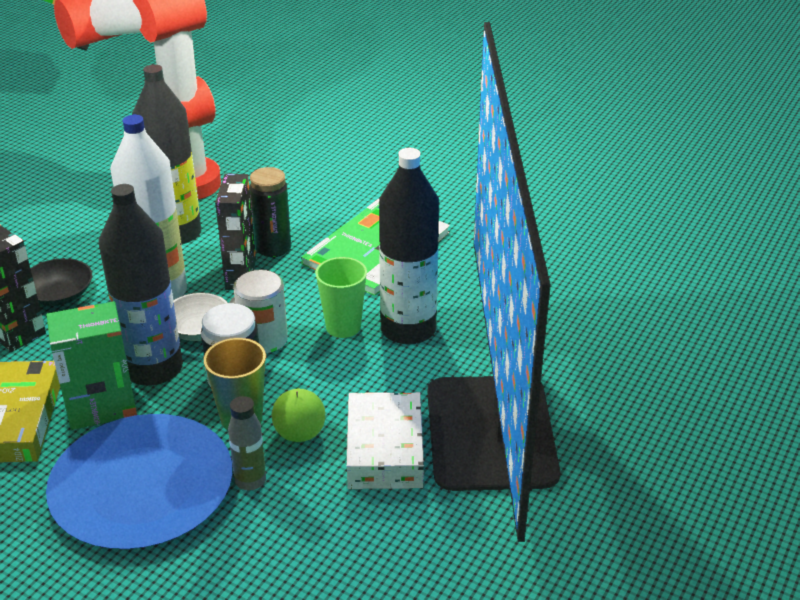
1. What's the range from the camera to the cup @ 236,363?
5.2 ft
2. So how far away from us is the plate @ 139,481 in this picture?
5.0 ft
3. What's the range from the camera to the box @ 235,228?
5.8 ft
4. At what distance from the camera does the spot at 538,384 appear?
3.8 ft
5. Need depth of the spot at 334,159 from the camera.
7.2 ft
